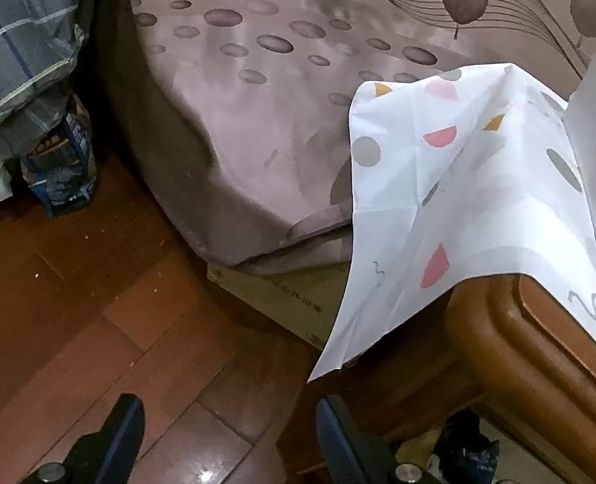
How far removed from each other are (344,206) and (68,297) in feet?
1.636

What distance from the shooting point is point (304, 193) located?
452 mm

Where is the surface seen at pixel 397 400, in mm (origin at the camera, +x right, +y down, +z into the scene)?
(63, 92, 201)

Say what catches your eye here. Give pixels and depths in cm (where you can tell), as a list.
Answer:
- dark red-brown wooden floor (9, 320): 49.6 cm
- brown wooden cabinet (551, 344)
- white cloth (462, 177)
- dusty pink sheet (265, 88): 44.4 cm

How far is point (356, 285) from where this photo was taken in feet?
1.122

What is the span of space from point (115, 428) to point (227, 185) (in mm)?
401

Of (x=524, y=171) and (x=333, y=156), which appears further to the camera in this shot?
(x=333, y=156)

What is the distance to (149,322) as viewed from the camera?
56.4 cm

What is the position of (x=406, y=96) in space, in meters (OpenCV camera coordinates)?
(0.120, -0.157, 0.359)

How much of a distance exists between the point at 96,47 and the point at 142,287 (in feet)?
1.808

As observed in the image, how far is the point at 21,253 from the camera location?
0.592m

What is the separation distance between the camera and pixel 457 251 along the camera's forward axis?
0.144 metres

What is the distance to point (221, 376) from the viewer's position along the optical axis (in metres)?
0.533

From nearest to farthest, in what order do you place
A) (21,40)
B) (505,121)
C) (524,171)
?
(524,171) → (505,121) → (21,40)

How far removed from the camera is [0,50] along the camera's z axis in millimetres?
371

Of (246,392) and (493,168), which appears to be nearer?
(493,168)

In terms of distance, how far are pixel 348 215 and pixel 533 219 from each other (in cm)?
29.9

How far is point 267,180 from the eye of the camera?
0.457m
